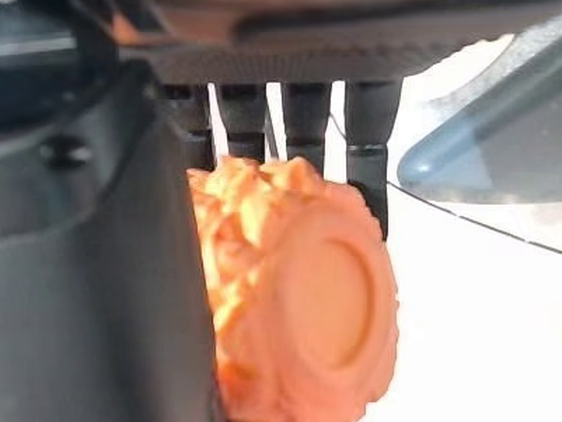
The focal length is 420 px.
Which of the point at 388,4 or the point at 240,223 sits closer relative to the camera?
the point at 388,4

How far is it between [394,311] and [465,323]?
2.205 ft

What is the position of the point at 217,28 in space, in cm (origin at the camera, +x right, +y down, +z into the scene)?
(-0.8, -2.3, 5.2)

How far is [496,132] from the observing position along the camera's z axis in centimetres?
30.7

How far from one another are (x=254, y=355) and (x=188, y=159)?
0.243 ft

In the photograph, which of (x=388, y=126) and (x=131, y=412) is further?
(x=388, y=126)

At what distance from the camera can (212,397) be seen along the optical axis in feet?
0.25

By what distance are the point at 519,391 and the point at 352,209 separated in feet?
2.23

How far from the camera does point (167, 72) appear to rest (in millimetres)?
94

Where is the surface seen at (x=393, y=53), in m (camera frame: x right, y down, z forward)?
(0.020, -0.028, 0.074)

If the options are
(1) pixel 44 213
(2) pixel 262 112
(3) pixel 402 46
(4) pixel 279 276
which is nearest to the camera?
(1) pixel 44 213

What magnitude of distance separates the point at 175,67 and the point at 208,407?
0.07 meters

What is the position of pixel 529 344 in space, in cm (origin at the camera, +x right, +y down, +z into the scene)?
(35.9, 19.3, 62.8)

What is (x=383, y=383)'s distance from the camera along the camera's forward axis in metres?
0.12

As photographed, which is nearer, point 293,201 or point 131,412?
point 131,412

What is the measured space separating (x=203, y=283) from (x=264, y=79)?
0.06 metres

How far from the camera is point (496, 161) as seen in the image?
34.1cm

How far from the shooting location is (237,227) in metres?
0.10

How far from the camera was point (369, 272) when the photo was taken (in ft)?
0.39

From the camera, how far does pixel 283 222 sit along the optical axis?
10.3cm

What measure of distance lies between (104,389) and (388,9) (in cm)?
5.9

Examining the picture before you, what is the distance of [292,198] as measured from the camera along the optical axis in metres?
0.11

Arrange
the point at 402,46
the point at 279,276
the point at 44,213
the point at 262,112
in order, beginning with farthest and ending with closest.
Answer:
the point at 262,112
the point at 279,276
the point at 402,46
the point at 44,213
